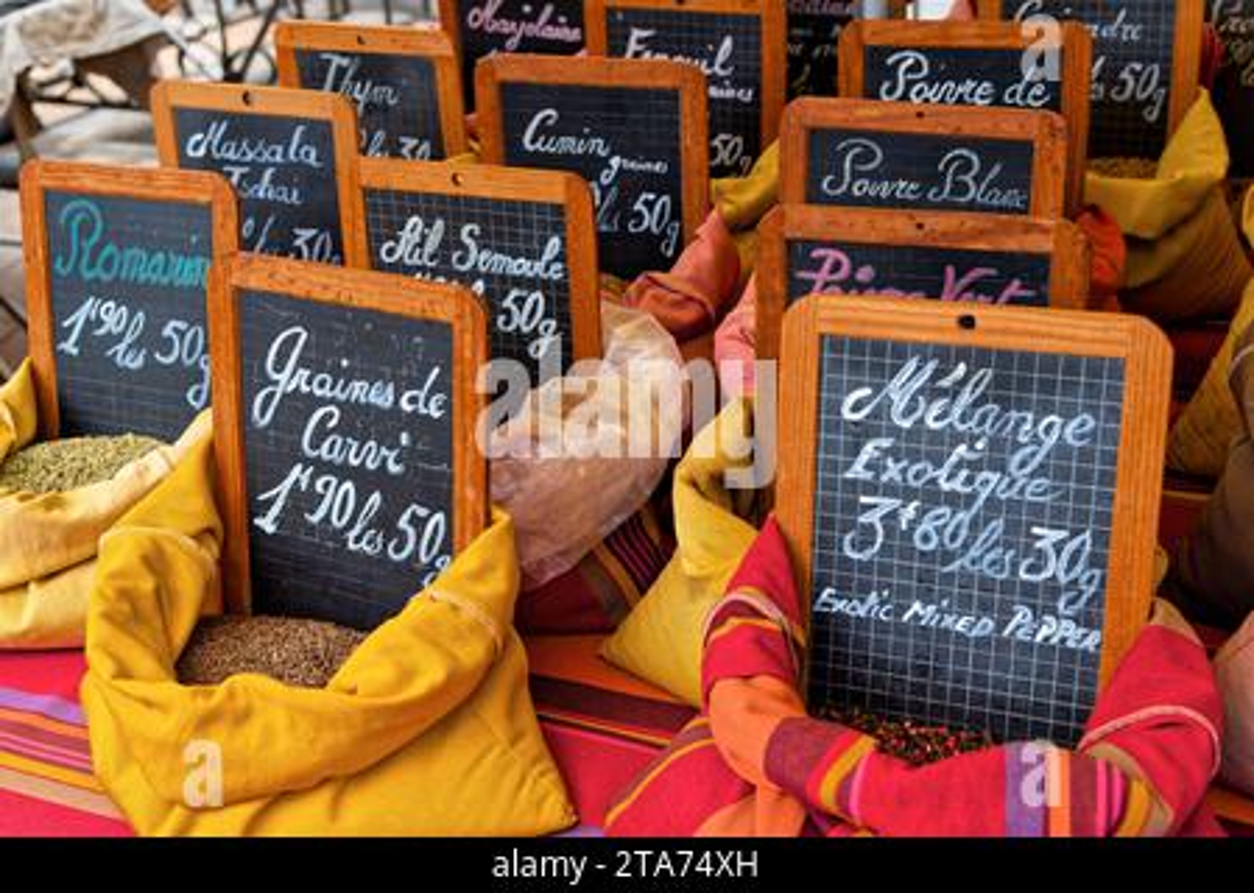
Between the yellow fabric sack at (294, 740) and the spot at pixel (579, 157), the nearer to the camera turns out to be the yellow fabric sack at (294, 740).
A straight line from the white plastic bag at (590, 445) to the spot at pixel (579, 157) would be 0.4 meters long.
The z-distance from the camera to the white plastic bag is 1.5 meters.
A string stretched from the yellow fabric sack at (294, 740) to the spot at pixel (244, 110) would measure 0.6 meters.
As the crow flies, the spot at pixel (330, 138) to the spot at pixel (557, 149) is 0.2 meters.
From the lens, the spot at pixel (244, 110) is about 1.8 meters away.
